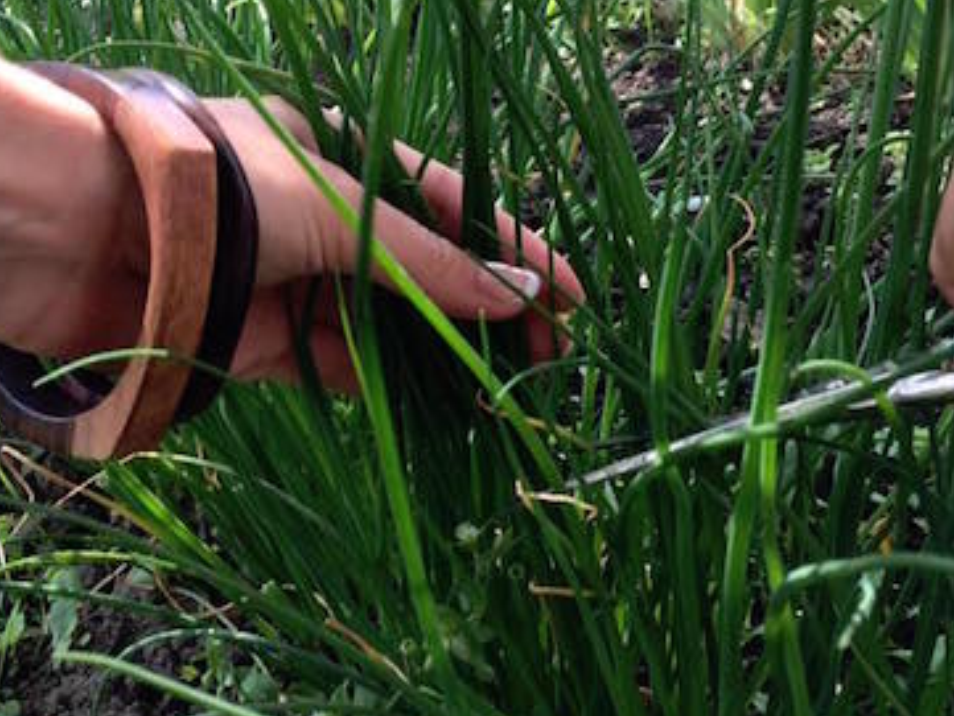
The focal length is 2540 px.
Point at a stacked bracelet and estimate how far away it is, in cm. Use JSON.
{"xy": [173, 291], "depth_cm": 58.3}
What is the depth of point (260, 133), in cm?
61.7
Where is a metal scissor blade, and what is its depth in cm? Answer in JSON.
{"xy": [728, 431], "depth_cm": 51.5}
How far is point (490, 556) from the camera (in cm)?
62.1
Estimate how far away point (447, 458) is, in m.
0.65
